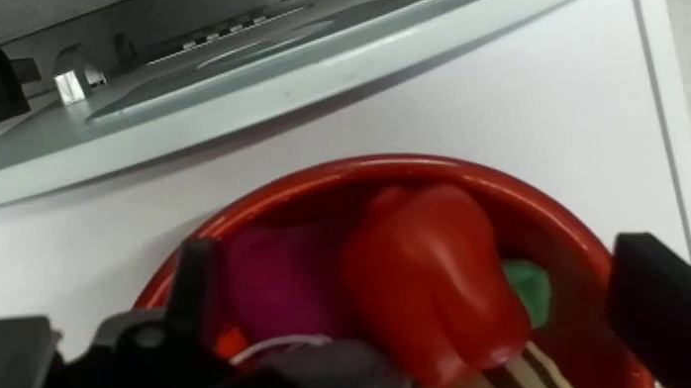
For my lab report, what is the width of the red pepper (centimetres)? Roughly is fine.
About 4 cm, judging by the image.
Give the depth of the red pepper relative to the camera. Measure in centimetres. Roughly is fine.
Depth: 18 cm.
